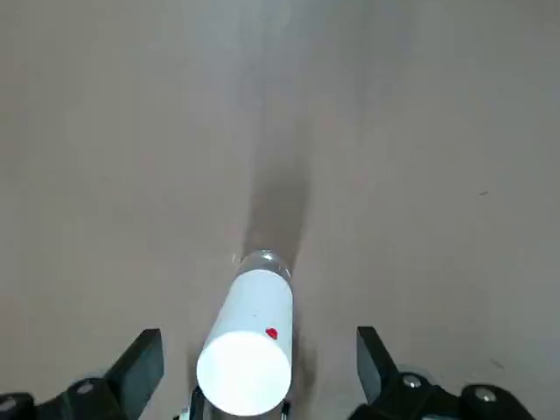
Q: lateral offset of the tall white cylindrical lid at (243, 367) from the end effector's fingertips. Use meters. Tell me briefly.

For the tall white cylindrical lid at (243, 367): 0.015 m left.

How far should the end effector advance along its axis to be level with the tall white cylindrical lid at (243, 367) (meters)? Tell me briefly.

Around 0.047 m forward.

